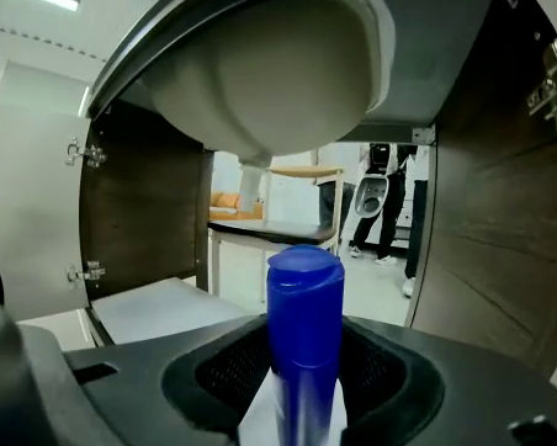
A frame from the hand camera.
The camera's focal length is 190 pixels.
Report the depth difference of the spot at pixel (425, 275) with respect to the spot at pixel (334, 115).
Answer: ~4.9cm
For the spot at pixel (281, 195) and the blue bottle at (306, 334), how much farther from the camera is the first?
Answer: ~286.9cm
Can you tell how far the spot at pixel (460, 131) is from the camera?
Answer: ~19.4cm
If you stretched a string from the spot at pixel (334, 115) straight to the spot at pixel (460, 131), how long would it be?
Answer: ~20.9cm
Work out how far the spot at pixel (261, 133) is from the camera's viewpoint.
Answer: ~29.9cm
